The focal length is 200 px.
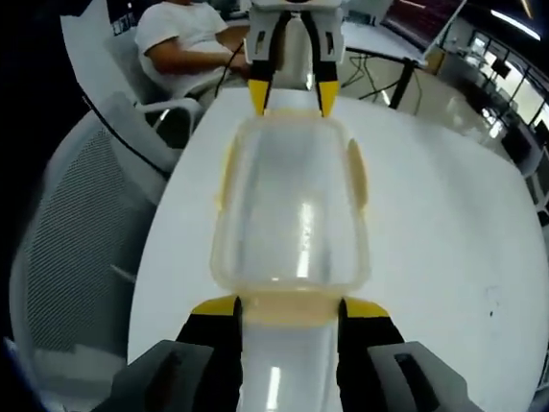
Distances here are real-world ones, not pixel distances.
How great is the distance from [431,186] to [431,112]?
239.3 centimetres

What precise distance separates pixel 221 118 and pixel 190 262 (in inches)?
11.08

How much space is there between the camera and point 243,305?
0.117 meters

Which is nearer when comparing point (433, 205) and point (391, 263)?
point (391, 263)

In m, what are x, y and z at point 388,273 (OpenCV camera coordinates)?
(0.145, 0.087, 0.221)

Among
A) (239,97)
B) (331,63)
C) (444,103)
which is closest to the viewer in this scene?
(331,63)

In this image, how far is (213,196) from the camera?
0.280 m

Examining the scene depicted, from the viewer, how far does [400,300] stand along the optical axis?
0.202 metres

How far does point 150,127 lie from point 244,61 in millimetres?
580

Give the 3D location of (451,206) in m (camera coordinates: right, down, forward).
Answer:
(0.325, -0.002, 0.270)

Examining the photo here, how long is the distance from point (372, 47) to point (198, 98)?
0.566 m

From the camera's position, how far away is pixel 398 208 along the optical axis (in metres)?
0.268

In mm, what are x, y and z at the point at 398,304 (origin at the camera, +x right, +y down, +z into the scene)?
(155, 126, 199)

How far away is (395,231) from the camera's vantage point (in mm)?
249

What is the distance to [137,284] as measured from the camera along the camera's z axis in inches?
8.48

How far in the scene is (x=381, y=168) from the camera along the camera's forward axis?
306 mm

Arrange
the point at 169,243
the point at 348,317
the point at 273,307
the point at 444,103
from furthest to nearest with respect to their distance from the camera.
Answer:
the point at 444,103
the point at 169,243
the point at 273,307
the point at 348,317

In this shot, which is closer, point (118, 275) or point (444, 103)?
point (118, 275)

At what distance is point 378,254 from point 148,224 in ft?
1.118

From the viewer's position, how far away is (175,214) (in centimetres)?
26.6

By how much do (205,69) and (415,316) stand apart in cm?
89.4

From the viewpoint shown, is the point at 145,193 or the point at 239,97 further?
the point at 239,97

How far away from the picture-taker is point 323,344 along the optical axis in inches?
7.24
